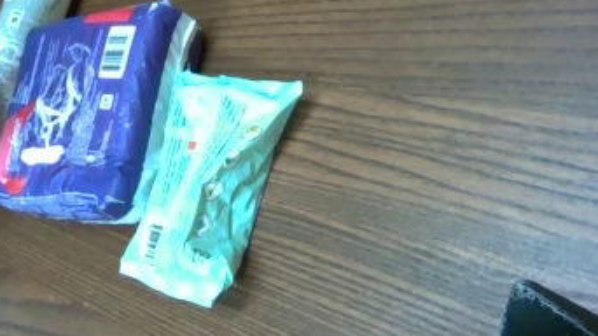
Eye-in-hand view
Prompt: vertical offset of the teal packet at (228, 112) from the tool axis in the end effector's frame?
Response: 6.2 centimeters down

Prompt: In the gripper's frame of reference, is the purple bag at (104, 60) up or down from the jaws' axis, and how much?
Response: 4.4 centimeters down

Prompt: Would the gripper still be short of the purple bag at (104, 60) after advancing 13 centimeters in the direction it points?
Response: yes

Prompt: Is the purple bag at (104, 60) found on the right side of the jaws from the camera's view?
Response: no

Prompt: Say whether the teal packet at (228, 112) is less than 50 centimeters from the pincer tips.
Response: yes

